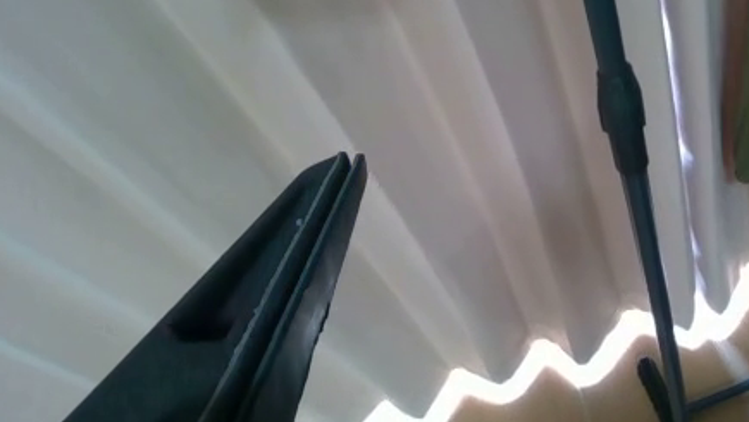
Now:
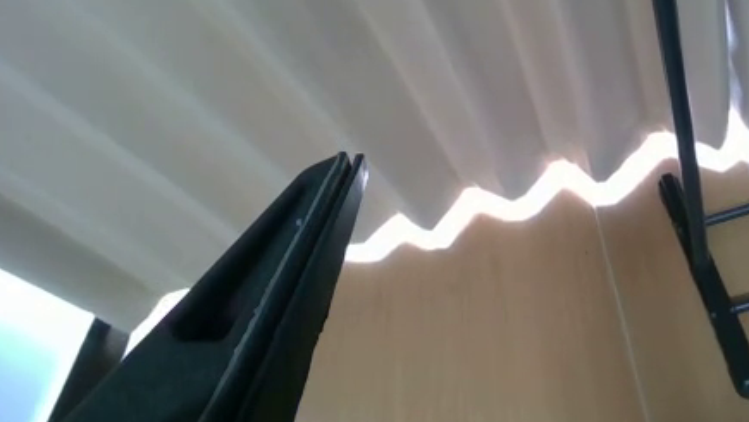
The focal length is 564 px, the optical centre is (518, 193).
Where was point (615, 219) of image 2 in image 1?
[599, 400]
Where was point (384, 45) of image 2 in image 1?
[383, 281]
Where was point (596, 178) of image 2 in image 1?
[578, 359]
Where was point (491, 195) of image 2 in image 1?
[478, 377]
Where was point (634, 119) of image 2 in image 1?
[609, 301]
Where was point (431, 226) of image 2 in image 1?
[420, 414]
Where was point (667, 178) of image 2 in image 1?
[644, 360]
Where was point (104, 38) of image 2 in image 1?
[110, 308]
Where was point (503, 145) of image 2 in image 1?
[492, 345]
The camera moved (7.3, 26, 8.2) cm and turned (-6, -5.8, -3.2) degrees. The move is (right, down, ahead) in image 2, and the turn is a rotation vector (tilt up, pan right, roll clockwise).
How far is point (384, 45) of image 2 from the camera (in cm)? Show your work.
Same point in image 1: (383, 281)
Lens distortion: small
With the camera's turn undone = (383, 281) rotated by (6, 5.8, 3.2) degrees = (440, 214)
Disparity in y = 214 − 45 = 169 px
Pixels from centre = 214 − 193 = 21 px
Depth = (focal length × move down − pixels from centre × move ahead) / disparity = (564 × 26 − 21 × 8.2) / 169 = (14664 − 172.2) / 169 = 14491.8 / 169 = 85.8 cm
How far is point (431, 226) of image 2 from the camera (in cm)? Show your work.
Same point in image 1: (420, 414)
Lens distortion: small
With the camera's turn undone = (420, 414) rotated by (6, 5.8, 3.2) degrees = (470, 342)
Disparity in y = 342 − 226 = 116 px
Pixels from centre = 342 − 193 = 149 px
Depth = (focal length × move down − pixels from centre × move ahead) / disparity = (564 × 26 − 149 × 8.2) / 116 = (14664 − 1221.8) / 116 = 13442.2 / 116 = 115.9 cm
